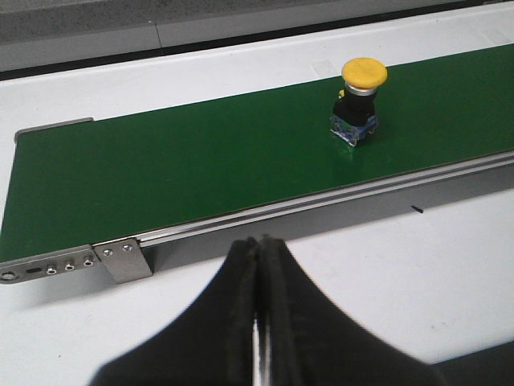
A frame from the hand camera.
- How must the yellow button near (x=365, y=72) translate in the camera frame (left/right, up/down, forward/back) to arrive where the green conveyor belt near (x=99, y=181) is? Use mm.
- left 233 mm, then down 90 mm, then forward 35 mm
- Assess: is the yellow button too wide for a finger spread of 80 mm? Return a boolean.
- false
